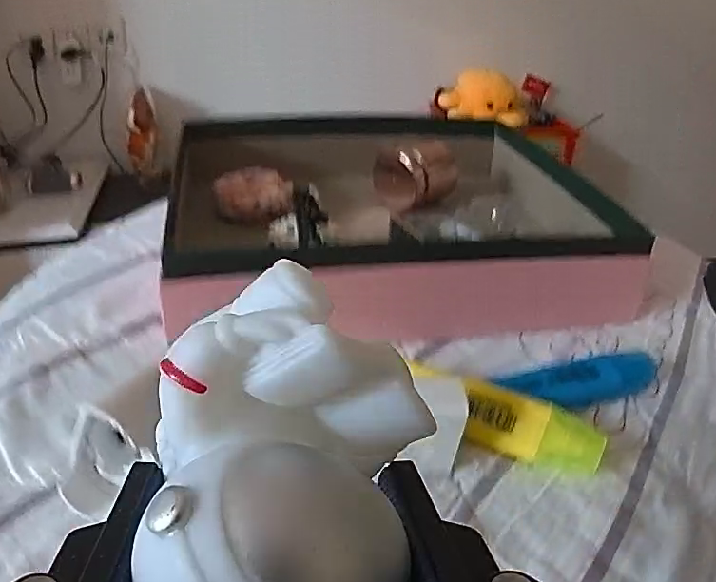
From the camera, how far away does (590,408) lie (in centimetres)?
26.8

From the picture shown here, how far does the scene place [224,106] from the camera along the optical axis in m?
1.289

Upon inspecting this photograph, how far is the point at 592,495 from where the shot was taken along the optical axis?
0.727ft

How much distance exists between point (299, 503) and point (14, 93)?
4.554ft

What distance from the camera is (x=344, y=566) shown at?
0.077 m

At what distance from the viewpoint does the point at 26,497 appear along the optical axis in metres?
0.192

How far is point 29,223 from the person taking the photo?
99.6cm

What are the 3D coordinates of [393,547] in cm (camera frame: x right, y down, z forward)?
(0.6, 3.9, 8.4)

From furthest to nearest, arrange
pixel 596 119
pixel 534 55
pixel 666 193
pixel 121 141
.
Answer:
1. pixel 666 193
2. pixel 596 119
3. pixel 534 55
4. pixel 121 141

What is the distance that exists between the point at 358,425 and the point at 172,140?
52.23 inches

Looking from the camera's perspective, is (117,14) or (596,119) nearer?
(117,14)

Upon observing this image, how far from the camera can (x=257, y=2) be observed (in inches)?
46.52

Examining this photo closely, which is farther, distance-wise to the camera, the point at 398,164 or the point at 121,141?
the point at 121,141

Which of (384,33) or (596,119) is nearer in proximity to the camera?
(384,33)

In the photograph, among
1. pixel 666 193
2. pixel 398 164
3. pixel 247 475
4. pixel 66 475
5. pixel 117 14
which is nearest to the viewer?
pixel 247 475

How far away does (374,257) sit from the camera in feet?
0.907

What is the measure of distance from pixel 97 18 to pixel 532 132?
1.009 metres

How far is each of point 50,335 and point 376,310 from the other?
0.173 m

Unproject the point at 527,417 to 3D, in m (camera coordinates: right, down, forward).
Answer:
(0.073, 0.052, 0.238)

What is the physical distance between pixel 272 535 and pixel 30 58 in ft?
4.499

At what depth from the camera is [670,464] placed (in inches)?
9.33

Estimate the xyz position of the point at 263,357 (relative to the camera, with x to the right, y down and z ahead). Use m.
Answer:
(-0.016, 0.011, 0.096)

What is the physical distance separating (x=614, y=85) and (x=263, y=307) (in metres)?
1.670
